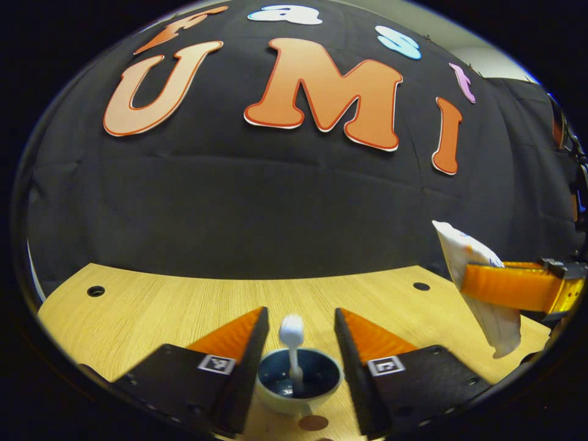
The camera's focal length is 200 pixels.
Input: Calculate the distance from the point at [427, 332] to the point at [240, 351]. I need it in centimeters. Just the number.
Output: 39.8
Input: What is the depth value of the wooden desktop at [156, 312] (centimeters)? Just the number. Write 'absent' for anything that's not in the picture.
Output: 27.2
